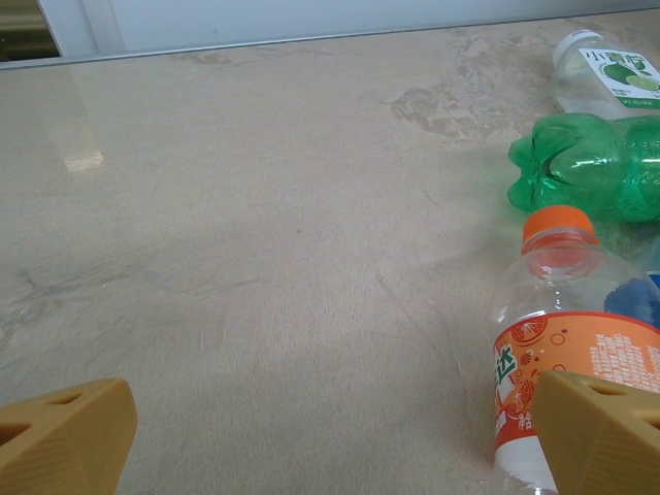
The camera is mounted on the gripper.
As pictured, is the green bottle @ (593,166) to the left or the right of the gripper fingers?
Right.
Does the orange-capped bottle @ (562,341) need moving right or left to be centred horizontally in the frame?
Left.
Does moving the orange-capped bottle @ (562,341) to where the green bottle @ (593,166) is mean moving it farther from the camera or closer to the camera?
Farther.
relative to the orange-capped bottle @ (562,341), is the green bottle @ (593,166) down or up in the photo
Up.
